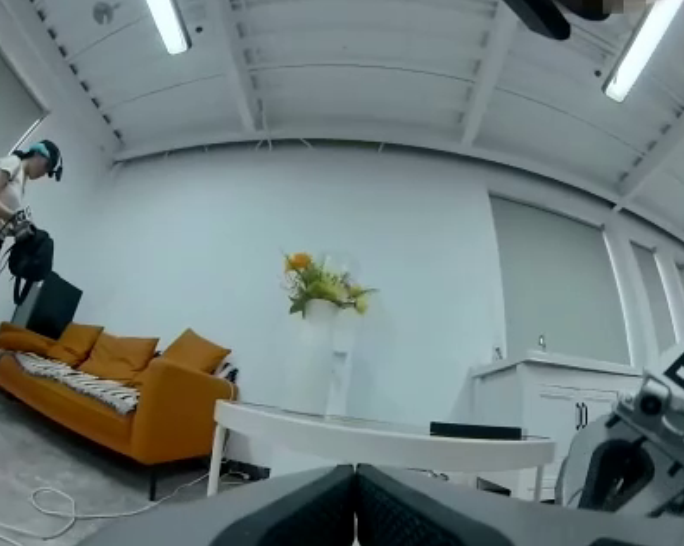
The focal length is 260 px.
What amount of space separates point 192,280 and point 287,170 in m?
1.242

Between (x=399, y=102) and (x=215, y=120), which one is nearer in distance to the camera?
(x=399, y=102)

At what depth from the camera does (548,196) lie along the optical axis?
2199mm

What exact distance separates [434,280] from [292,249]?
0.998 meters

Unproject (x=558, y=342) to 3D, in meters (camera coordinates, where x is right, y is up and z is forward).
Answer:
(1.630, -0.446, 1.562)

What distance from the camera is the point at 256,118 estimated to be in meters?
2.356

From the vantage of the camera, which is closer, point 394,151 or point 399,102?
point 399,102

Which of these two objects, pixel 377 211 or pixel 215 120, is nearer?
pixel 377 211

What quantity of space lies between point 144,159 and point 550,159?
435.9 centimetres

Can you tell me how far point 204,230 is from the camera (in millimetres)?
2023

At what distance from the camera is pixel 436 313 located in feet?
5.187

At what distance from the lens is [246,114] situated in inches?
87.96

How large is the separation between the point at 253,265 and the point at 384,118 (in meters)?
1.765

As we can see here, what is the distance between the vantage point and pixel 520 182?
2231mm

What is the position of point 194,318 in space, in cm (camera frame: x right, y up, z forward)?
(-100.8, -27.6, 163.6)

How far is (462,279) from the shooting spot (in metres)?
1.704

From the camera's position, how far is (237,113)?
95.74 inches
